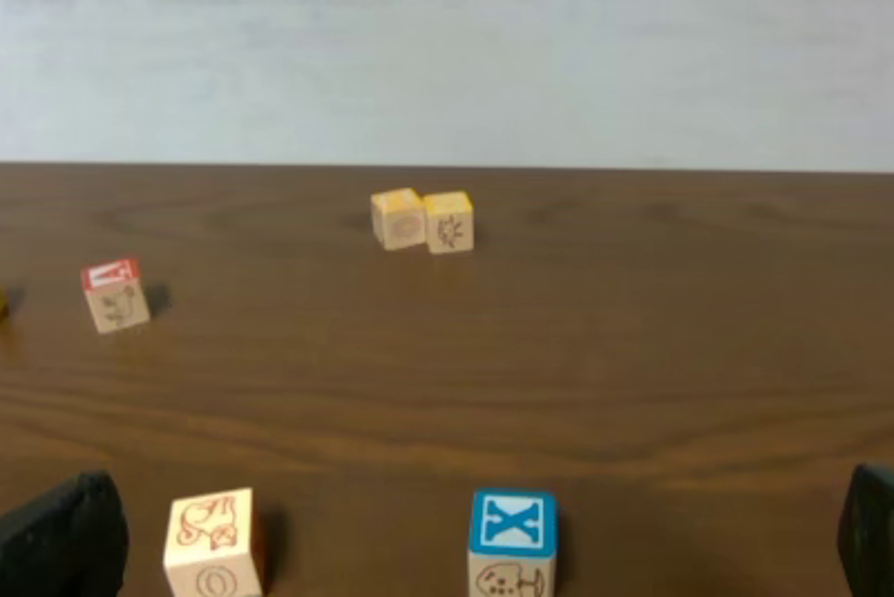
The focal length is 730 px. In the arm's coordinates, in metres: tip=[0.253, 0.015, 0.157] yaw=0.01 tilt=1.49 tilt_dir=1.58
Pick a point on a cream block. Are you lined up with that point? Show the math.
Cream block: pixel (213, 551)
Going straight down, the gripper lands: below the image
Gap right in the image: about -0.097 m
Gap up in the image: about 0.109 m
Image right, in the arm's axes = (cos(yaw), sin(yaw)) = (cos(0.01), sin(0.01)) = (1.000, 0.010)
Image up, in the arm's axes = (-sin(yaw), cos(yaw)) = (-0.010, 1.000)
Move = gap right * image right + gap up * image up = -0.097 * (1.000, 0.010) + 0.109 * (-0.010, 1.000) = (-0.098, 0.108) m
Target = tip + move = (0.253, 0.015) + (-0.098, 0.108) = (0.155, 0.123) m
Length of the move = sqrt((-0.098)^2 + 0.108^2) = 0.146 m
Lined up (within 0.02 m)? 0.146 >= 0.02, so no
